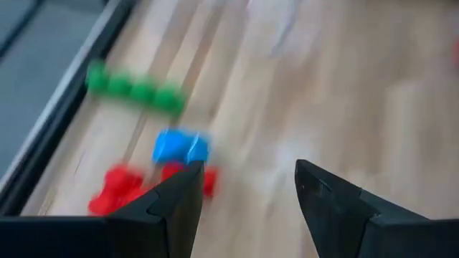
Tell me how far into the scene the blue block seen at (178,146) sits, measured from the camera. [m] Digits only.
0.244
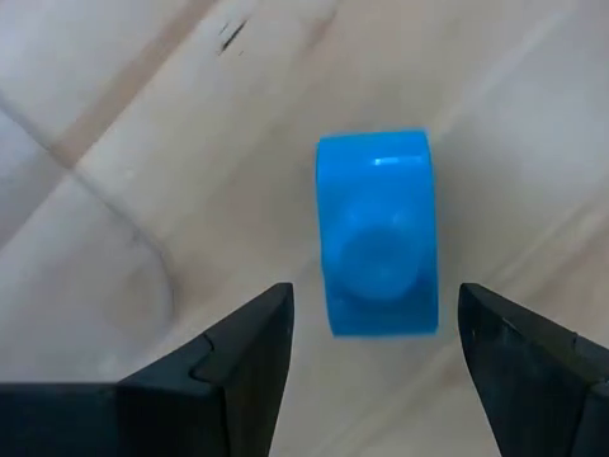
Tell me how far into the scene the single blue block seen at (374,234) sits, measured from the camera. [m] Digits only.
0.095
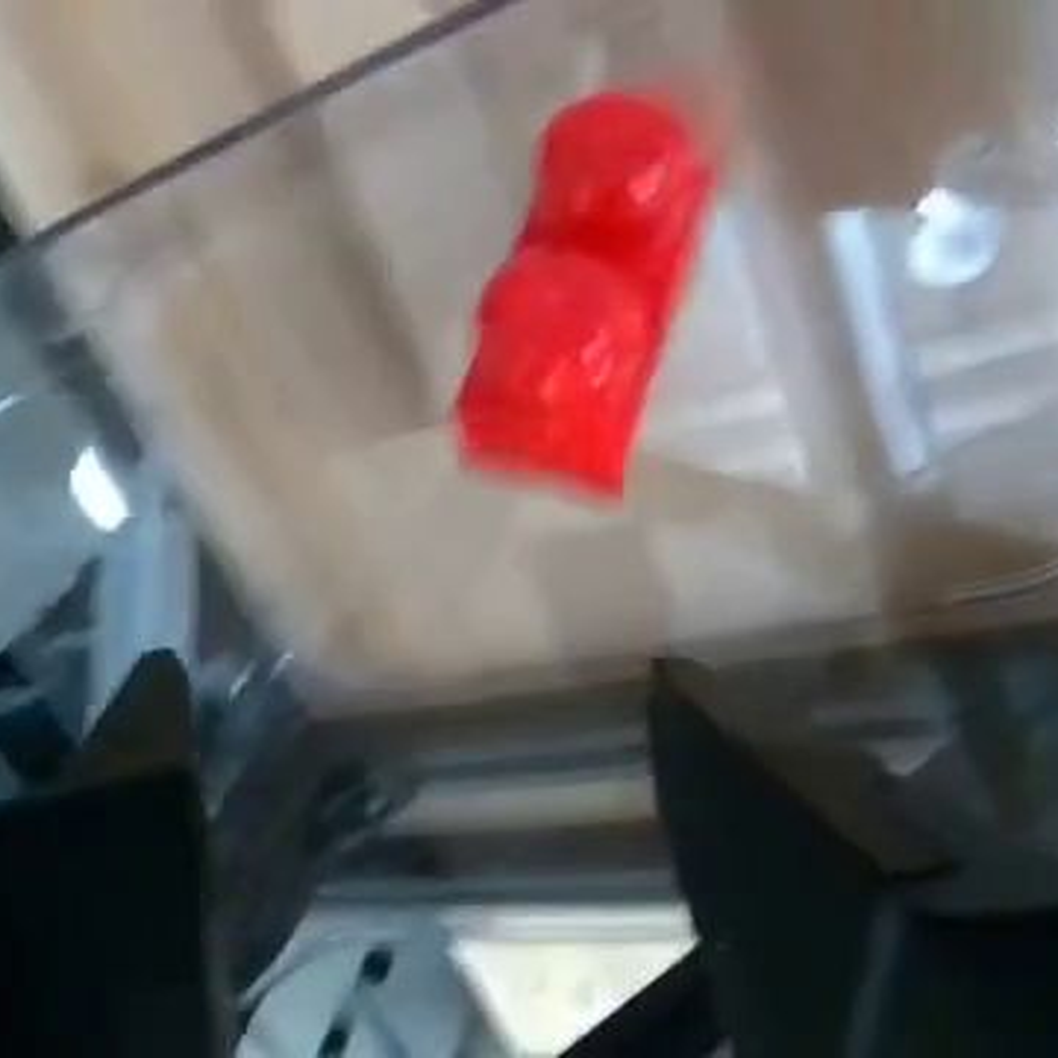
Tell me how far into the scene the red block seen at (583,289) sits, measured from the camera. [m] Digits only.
0.166
